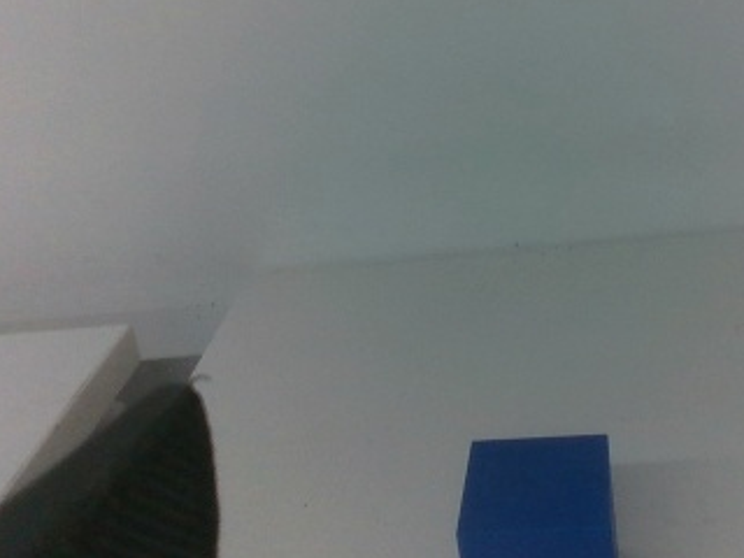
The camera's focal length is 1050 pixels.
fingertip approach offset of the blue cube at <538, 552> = 6.8 inches
